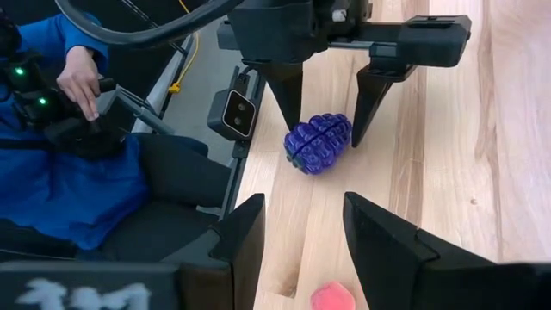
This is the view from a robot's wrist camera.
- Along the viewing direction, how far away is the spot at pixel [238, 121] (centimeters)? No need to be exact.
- I'd say 32 centimeters.
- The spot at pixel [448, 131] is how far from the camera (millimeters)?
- Its depth is about 222 millimeters.
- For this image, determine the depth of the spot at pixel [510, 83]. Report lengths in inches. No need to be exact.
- About 8 inches from the camera.
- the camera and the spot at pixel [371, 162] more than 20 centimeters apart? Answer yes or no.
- yes
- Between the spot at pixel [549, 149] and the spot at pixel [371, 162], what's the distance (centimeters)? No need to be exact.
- Straight line: 12 centimeters.
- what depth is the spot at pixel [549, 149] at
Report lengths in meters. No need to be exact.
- Depth: 0.18 meters.
